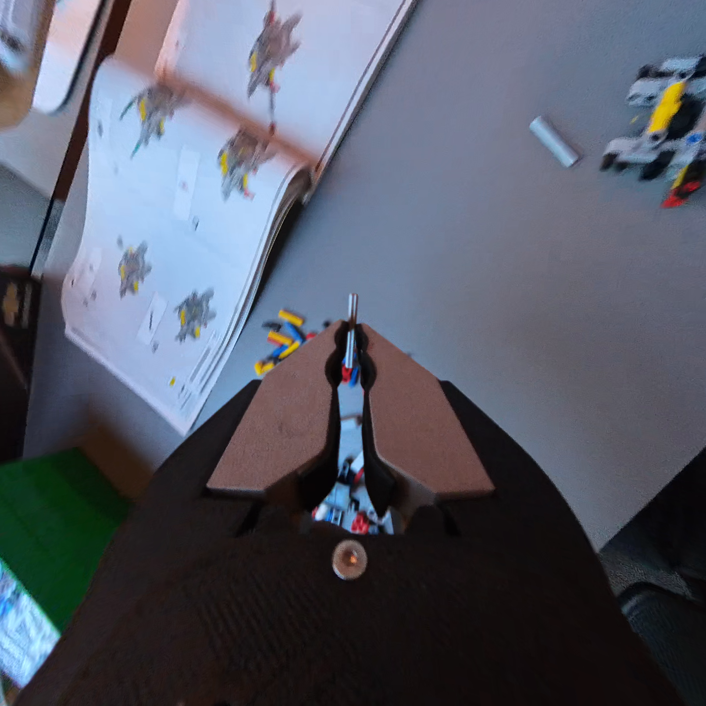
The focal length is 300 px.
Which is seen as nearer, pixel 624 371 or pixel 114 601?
pixel 114 601

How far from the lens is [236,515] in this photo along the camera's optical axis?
60 mm

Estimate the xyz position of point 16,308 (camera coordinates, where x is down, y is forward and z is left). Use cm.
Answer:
(-4.8, 32.2, 36.5)

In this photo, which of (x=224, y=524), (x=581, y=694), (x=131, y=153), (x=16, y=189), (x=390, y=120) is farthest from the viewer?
(x=16, y=189)

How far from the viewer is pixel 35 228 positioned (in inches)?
13.00

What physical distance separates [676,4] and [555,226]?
13.5 centimetres

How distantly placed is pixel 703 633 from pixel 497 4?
0.470m

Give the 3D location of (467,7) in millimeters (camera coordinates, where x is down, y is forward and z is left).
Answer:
(-238, 204, -79)

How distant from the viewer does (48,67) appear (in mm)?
298

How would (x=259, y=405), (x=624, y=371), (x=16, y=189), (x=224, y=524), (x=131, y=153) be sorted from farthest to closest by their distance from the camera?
(x=16, y=189) → (x=131, y=153) → (x=624, y=371) → (x=259, y=405) → (x=224, y=524)

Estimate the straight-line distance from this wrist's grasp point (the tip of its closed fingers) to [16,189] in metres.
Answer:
0.450

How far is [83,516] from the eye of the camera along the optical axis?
0.958 feet

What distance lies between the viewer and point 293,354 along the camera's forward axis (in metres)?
0.108

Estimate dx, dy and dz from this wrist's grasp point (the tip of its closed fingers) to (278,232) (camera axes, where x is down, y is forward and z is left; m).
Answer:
(-0.081, 0.084, 0.059)

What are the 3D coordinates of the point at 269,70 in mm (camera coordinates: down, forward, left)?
(-228, 239, 67)

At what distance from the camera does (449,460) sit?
0.071 m

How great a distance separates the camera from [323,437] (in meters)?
0.076

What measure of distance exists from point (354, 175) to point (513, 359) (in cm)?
18.8

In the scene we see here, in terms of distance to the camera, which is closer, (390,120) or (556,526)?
(556,526)

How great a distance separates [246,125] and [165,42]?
11.1cm

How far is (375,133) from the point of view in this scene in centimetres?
22.8

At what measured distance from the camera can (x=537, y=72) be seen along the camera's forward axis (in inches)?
7.80

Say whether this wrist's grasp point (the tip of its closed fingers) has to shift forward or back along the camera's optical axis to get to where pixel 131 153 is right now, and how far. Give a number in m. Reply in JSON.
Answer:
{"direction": "forward", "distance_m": 0.097}

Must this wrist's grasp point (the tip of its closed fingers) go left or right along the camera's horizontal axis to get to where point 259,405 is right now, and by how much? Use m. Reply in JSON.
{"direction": "left", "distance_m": 0.027}

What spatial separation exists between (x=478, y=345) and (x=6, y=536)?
0.410m

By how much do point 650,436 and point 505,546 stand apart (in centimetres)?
22.8
